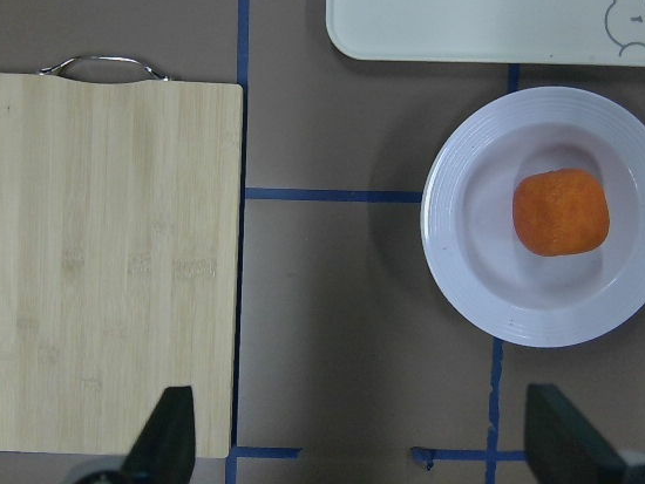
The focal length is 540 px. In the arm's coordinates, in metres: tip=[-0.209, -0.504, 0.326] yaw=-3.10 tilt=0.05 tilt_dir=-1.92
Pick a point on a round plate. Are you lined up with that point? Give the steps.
Round plate: at (527, 299)
Going straight down, the gripper lands at: (320, 247)
Error right in the picture ≈ 0.182 m
Error up in the picture ≈ -0.047 m
Picture right, in the arm's axes = (cos(yaw), sin(yaw)) = (cos(-3.10), sin(-3.10)) = (-0.999, -0.042)
Picture up, in the arm's axes = (-sin(yaw), cos(yaw)) = (0.042, -0.999)
Move = error right × picture right + error up × picture up = 0.182 × (-0.999, -0.042) + (-0.047) × (0.042, -0.999) = (-0.184, 0.039) m
New position = tip + move = (-0.209, -0.504) + (-0.184, 0.039) = (-0.393, -0.465) m
Length of the move = √((-0.184)² + 0.039²) = 0.188 m
Lined up (within 0.02 m)? 0.188 ≥ 0.02, so no
